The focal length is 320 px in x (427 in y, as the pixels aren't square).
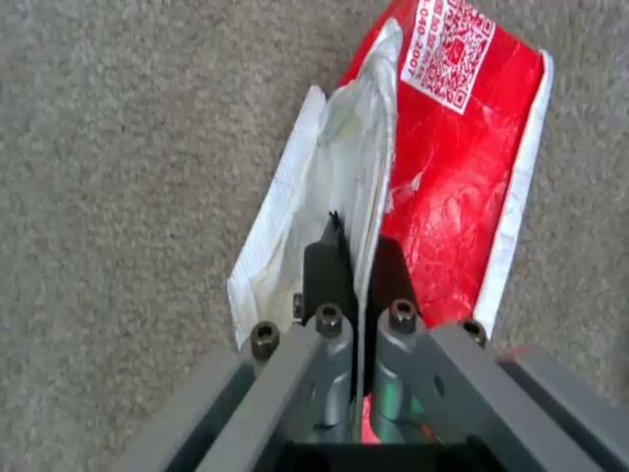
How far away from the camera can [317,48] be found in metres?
0.135

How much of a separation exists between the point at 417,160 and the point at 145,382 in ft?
0.443

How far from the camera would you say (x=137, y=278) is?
0.129 meters

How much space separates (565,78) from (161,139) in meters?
0.183

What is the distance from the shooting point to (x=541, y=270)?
0.501 feet

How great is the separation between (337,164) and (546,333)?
0.120 metres

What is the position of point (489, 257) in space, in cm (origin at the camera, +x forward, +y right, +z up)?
(14.7, 8.0, -0.7)

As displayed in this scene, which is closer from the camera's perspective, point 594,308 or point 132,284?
point 132,284

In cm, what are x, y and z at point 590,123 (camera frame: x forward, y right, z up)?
(15.1, 13.1, 4.1)

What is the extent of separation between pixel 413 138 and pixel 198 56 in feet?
0.308

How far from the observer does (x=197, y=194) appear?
0.132m

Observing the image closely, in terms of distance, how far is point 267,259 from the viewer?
137mm

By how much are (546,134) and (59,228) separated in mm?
214

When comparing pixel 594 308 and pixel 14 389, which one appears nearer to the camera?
pixel 14 389

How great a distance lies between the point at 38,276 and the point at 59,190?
27 mm

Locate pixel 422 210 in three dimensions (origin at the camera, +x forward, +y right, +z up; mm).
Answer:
(141, 47, 9)

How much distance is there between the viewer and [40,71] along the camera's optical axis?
0.399 ft

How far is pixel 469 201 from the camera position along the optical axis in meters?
0.143

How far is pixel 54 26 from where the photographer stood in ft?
0.400

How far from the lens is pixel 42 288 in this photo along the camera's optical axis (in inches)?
4.91

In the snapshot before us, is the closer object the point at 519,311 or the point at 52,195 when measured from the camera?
the point at 52,195
